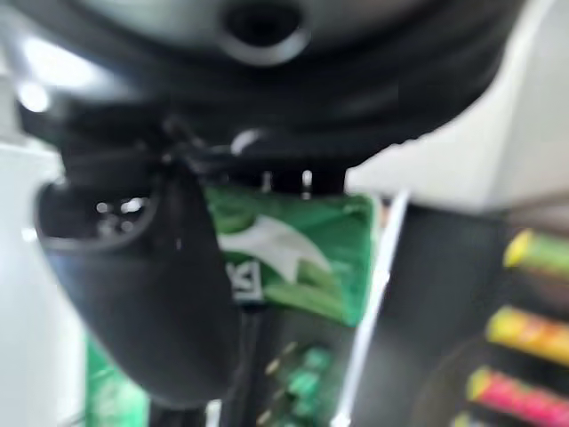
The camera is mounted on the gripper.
Checking the surface at (353, 161) against the surface at (253, 278), the farther from the camera turns out to be the surface at (253, 278).
The distance of the surface at (253, 278) from the surface at (147, 345) is about 4.3 centimetres.
The distance from the camera to the surface at (180, 304) is 7.7 centimetres.
The surface at (124, 19) appears at a camera distance of 4.1 centimetres.
